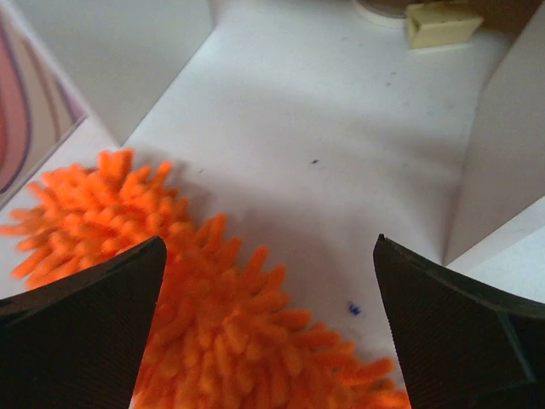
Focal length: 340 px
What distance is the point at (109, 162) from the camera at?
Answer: Roughly 0.196 meters.
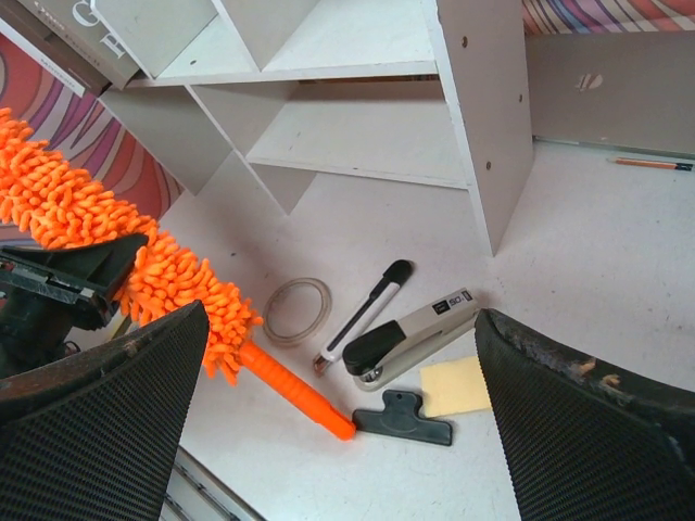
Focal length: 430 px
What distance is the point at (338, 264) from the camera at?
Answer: Roughly 0.567 meters.
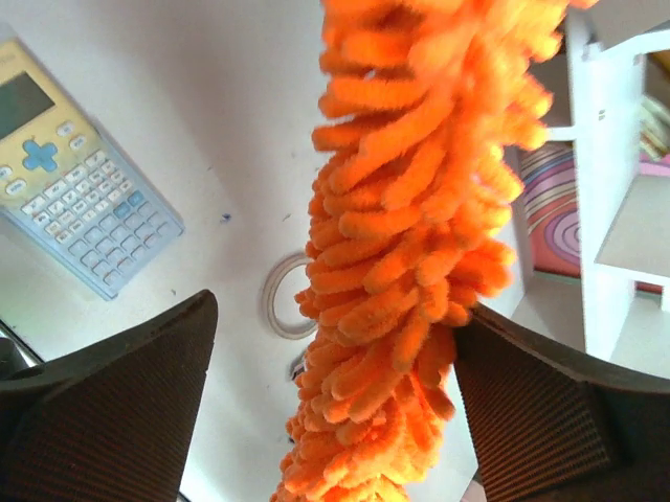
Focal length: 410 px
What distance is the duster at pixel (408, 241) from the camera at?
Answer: Roughly 0.106 meters.
